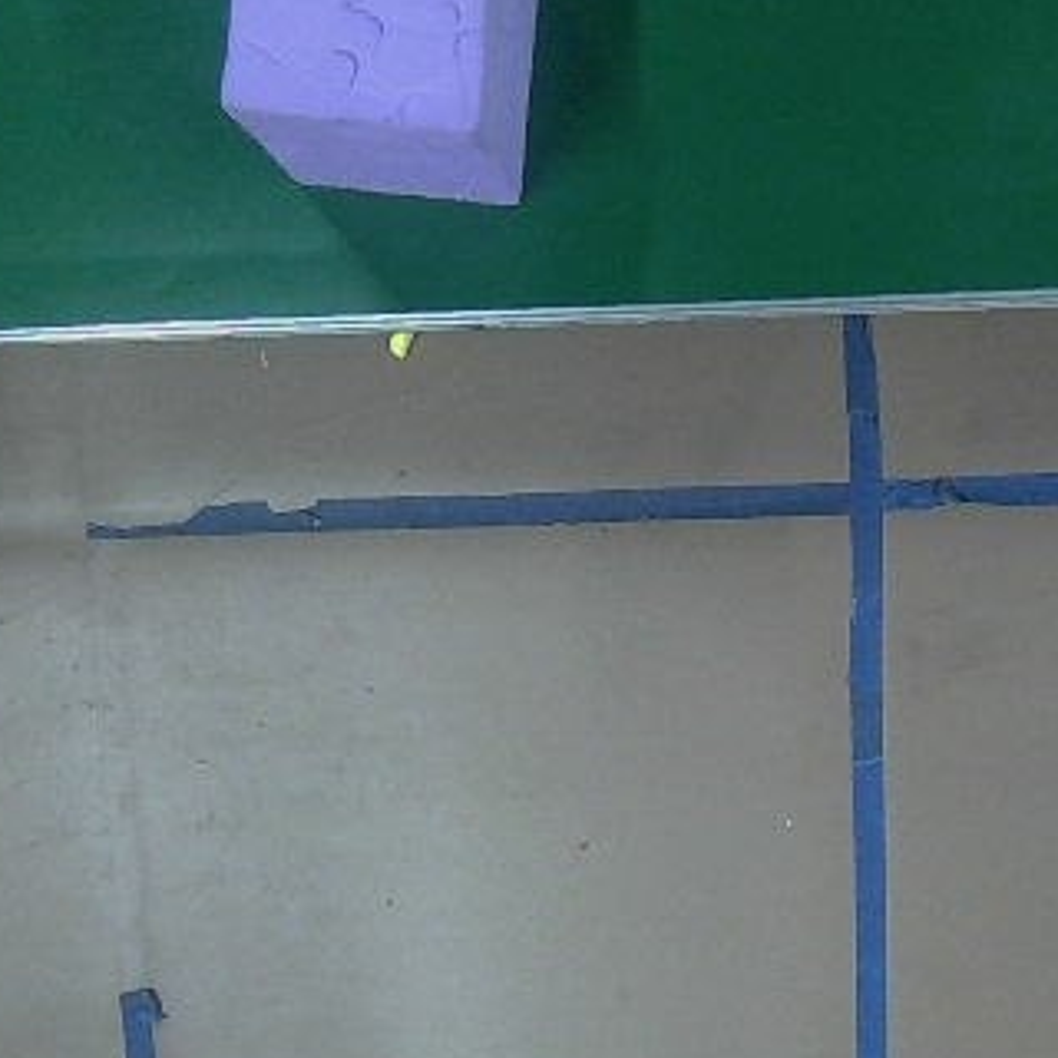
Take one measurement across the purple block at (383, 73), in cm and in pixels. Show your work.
Actual span ≈ 7.0 cm
Opposite edges: (225, 60), (528, 85)
Span in the image = sqrt((528 - 225)^2 + (85 - 60)^2) = 304 px
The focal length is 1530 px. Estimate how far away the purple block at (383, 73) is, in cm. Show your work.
Distance = focal length * actual span / span in the image = 1530 * 7.0 / 304 = 35.2 cm
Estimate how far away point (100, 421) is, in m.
0.489
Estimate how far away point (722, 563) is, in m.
0.489
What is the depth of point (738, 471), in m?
0.485
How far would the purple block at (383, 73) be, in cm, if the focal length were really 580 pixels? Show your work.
Distance = focal length * actual span / span in the image = 580 * 7.0 / 304 = 13.4 cm
